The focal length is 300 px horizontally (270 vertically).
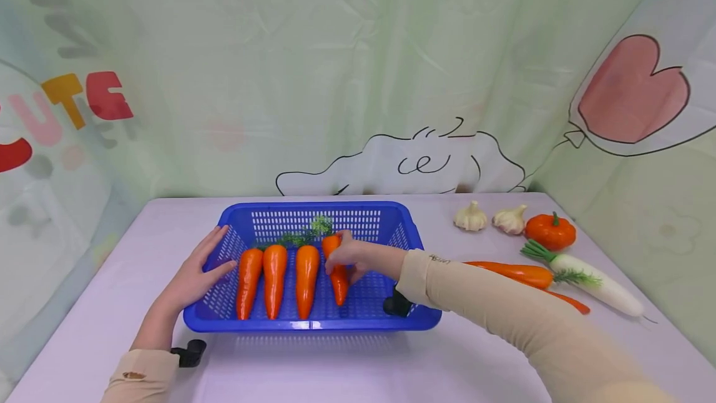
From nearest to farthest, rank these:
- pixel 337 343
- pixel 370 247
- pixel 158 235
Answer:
pixel 370 247 < pixel 337 343 < pixel 158 235

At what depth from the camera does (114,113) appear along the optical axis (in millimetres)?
558

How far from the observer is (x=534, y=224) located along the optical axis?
2.144 ft

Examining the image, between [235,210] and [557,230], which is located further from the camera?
[557,230]

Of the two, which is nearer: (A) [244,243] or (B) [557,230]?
(A) [244,243]

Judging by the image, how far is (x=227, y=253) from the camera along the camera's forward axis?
50.0 centimetres

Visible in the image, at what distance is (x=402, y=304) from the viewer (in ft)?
1.32

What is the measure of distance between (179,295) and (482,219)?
578 mm

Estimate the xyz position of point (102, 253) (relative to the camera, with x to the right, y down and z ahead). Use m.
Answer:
(-0.503, 0.113, 0.537)

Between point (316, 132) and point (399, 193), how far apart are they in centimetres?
28.2

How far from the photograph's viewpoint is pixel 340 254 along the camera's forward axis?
0.44 metres

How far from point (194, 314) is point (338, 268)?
0.22m

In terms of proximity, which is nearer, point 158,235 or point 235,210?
point 235,210

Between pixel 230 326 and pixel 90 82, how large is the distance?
20.99 inches

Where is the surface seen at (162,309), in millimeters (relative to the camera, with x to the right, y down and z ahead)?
(-247, 151, 353)

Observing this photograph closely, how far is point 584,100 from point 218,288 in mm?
839

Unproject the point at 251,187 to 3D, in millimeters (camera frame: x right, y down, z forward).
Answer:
(-266, -38, 724)

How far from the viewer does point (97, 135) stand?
0.52 meters

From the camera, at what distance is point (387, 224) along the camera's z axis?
1.921 feet

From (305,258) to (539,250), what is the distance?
0.44m

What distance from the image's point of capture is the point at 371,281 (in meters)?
0.55

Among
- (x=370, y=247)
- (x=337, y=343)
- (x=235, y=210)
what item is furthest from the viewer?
(x=235, y=210)

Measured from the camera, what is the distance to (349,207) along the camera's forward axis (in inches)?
22.14
